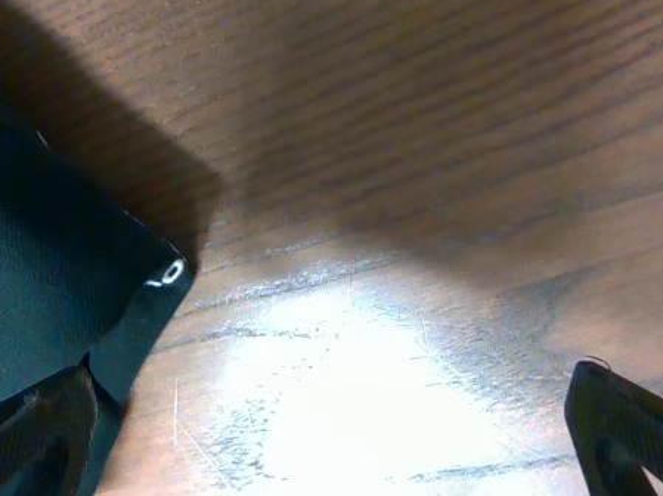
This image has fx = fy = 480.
Prompt: How far are you from the dark fabric at column 8, row 262? Measure from the fingertips.
Response: roughly 9.2 cm

